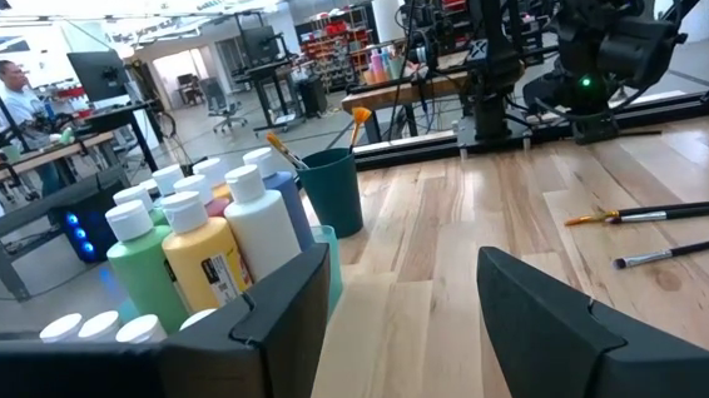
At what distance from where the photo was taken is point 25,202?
2872 millimetres

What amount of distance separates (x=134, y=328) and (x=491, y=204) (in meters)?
0.368

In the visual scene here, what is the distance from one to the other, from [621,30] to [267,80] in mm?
4382

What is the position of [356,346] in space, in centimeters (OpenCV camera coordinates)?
(0.2, 11.6, 31.8)

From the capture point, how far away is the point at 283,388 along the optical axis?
67mm

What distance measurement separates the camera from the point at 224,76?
4.489 metres

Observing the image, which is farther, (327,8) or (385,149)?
(327,8)

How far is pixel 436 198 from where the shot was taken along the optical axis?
0.514 metres

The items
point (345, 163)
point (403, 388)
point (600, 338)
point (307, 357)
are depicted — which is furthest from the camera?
point (345, 163)

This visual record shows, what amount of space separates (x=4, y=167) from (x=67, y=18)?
6.688ft

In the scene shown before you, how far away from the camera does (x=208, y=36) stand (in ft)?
14.197

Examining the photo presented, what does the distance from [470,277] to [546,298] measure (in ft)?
0.966

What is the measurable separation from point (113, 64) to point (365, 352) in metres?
3.581

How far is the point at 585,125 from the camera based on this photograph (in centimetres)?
54.3

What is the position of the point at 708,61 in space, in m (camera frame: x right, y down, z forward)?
(0.587, -0.227, 0.640)

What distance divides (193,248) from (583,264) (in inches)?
12.04

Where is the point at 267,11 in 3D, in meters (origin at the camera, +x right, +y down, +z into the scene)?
(-0.924, -1.996, 4.351)

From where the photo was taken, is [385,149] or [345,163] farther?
[385,149]

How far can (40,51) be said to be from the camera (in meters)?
3.611

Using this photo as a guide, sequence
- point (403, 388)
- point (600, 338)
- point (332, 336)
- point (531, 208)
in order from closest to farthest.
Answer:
point (600, 338)
point (403, 388)
point (332, 336)
point (531, 208)

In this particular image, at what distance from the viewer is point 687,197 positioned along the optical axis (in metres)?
0.374

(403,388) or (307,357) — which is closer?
(307,357)

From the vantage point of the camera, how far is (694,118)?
529 mm
